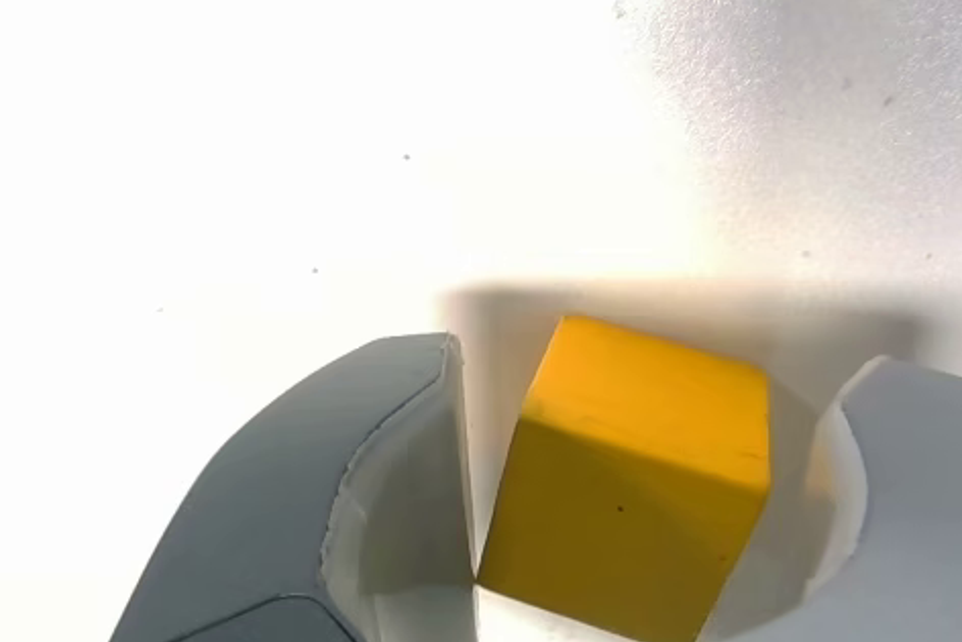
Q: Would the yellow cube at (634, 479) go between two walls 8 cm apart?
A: yes
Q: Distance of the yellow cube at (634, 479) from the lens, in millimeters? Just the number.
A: 125
